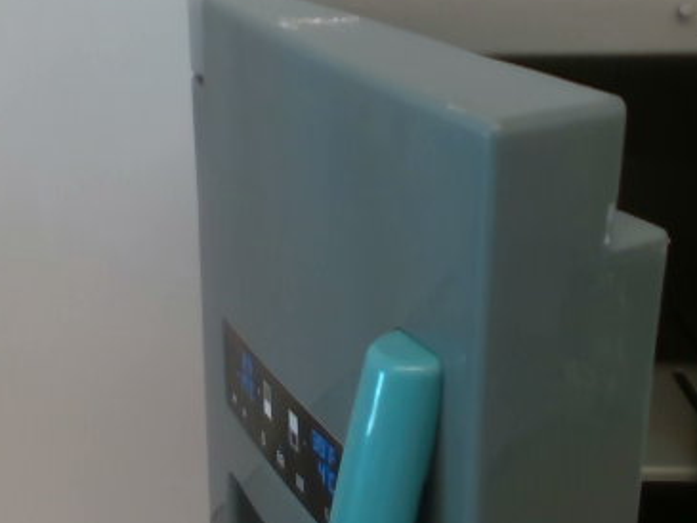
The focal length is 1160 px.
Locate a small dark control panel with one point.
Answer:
[281, 428]

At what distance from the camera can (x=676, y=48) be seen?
14.48 inches

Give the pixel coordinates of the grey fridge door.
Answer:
(352,266)

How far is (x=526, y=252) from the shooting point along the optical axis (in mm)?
223

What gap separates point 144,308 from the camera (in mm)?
583

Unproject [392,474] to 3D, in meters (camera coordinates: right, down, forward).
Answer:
(0.009, 0.043, 0.234)

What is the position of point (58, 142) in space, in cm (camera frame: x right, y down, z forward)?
(-14.0, -5.8, 56.0)

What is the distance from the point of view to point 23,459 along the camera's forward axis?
0.604 metres

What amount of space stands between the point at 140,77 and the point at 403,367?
356 mm

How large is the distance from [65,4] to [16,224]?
4.26 inches

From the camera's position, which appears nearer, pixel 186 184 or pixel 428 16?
pixel 428 16

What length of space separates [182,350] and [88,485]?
91 millimetres

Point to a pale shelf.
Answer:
[675, 438]

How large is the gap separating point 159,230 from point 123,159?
0.039 metres

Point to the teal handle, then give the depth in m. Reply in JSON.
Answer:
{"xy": [384, 457], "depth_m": 0.234}

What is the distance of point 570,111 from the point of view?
220 mm

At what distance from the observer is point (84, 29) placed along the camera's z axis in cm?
54.7

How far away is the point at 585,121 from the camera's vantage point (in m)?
0.221

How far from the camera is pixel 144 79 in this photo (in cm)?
55.5

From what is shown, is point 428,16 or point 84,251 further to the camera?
point 84,251
